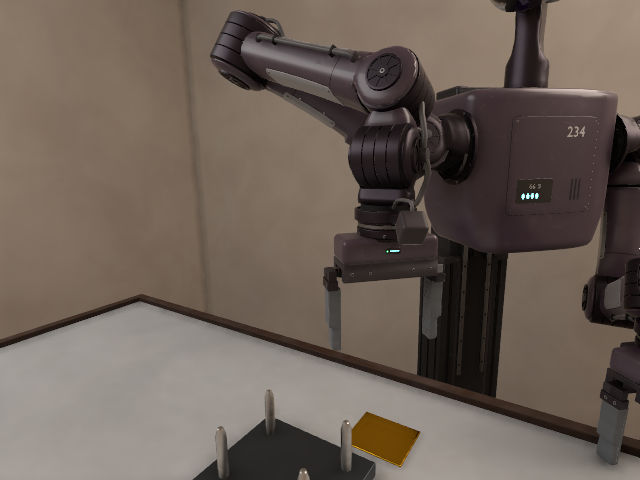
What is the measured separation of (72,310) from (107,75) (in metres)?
1.217

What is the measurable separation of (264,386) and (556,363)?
1.424 m

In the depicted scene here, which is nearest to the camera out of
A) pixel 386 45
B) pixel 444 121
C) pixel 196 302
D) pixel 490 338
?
pixel 444 121

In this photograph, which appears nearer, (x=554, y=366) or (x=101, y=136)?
(x=554, y=366)

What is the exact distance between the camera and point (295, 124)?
2040 millimetres

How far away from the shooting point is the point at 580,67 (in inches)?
53.08

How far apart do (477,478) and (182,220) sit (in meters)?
2.326

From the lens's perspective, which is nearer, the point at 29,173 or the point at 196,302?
the point at 29,173

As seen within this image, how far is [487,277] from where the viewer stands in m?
0.882

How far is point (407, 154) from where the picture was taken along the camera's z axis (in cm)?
39.0

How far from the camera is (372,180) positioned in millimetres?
417

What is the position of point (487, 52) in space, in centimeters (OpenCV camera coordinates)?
(64.4, -72.1, 149.5)

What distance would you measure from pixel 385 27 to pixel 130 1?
4.553ft

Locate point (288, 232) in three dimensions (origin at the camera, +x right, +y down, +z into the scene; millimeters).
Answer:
(-178, -42, 2200)

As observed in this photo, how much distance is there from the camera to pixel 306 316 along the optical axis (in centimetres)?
224.2

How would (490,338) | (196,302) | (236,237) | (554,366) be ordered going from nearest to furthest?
(490,338), (554,366), (236,237), (196,302)

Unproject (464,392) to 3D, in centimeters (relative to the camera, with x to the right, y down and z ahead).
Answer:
(21.5, 22.7, 58.0)

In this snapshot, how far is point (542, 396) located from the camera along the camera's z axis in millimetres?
1616

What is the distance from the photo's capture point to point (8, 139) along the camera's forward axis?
5.529 feet

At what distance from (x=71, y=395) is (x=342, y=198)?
59.65 inches

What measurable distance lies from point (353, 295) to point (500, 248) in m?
1.412

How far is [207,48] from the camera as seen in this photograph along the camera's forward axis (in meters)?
2.280

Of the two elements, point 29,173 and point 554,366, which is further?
point 29,173
